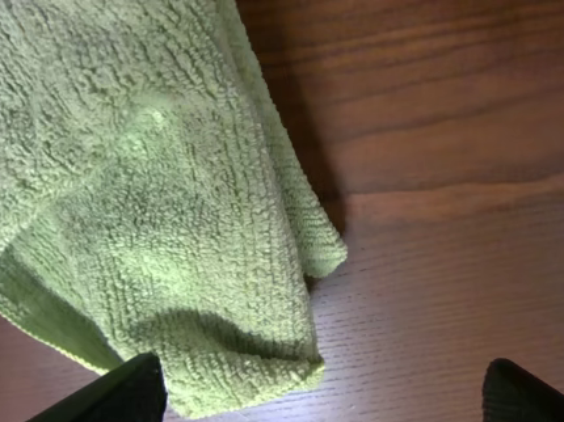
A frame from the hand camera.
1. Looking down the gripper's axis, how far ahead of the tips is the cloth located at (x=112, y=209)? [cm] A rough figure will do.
8 cm
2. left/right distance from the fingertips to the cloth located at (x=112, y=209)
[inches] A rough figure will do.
3 in to the left
